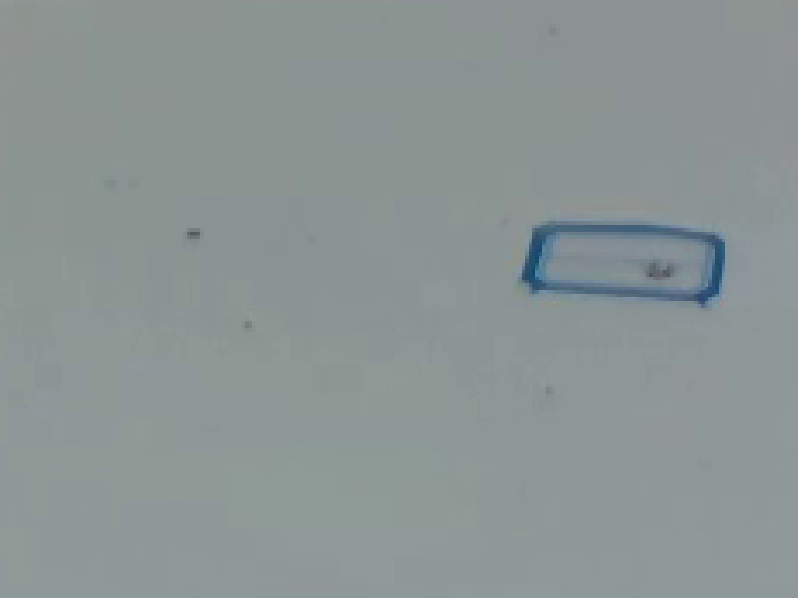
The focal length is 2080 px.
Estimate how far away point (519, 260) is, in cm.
41.4
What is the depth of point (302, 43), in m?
0.483
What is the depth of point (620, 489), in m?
0.364
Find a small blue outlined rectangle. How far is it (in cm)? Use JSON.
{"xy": [599, 260], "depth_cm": 41.2}
